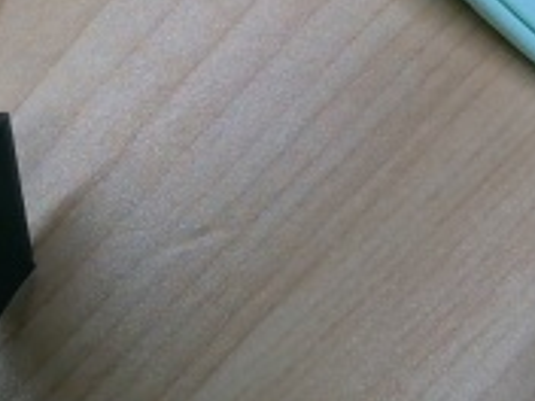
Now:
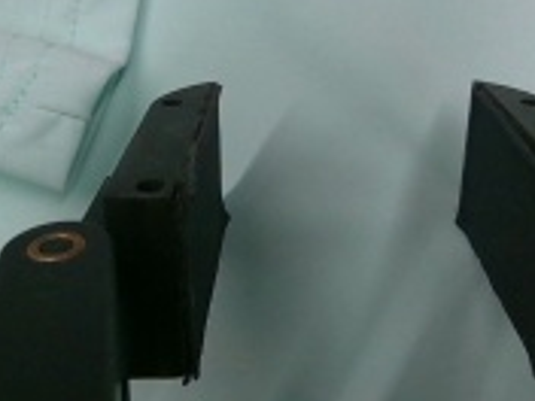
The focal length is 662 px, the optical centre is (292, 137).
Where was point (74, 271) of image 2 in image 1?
on the gripper
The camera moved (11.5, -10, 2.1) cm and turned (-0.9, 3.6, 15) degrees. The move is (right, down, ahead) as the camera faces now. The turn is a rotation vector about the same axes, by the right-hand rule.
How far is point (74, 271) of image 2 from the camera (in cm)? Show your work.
In image 1: it moves with the camera, so can't triangulate
Depth by eye ≈ 6.4 cm
